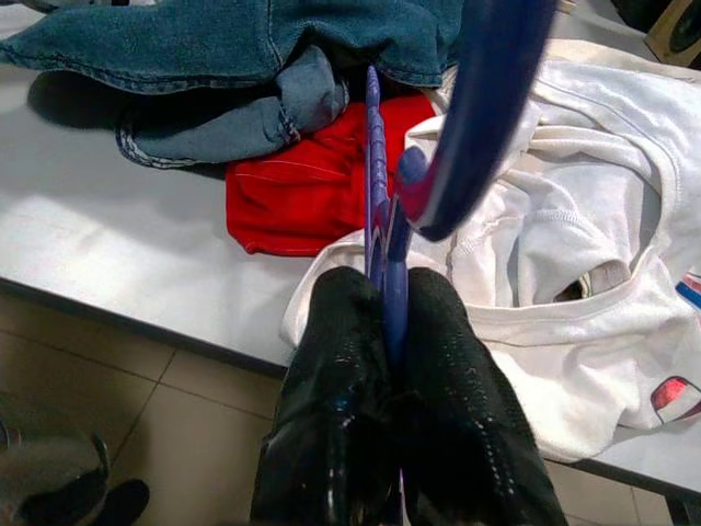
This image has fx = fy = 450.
3D distance between pixel x=77, y=288 and the hook near x=481, y=110 (inches) ... 9.6
viewer distance to pixel x=583, y=203 (inches) ... 10.3
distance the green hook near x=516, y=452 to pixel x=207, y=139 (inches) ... green hook not found
depth to pixel x=31, y=202 (inches) ... 10.0
